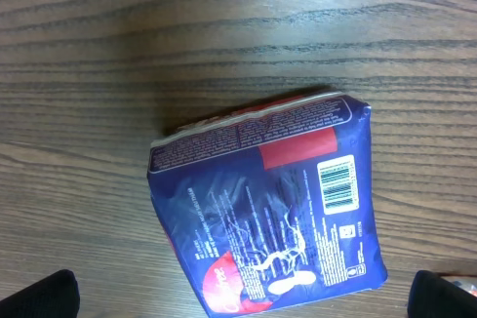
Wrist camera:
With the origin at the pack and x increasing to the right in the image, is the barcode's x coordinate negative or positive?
positive

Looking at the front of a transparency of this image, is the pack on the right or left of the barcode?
left

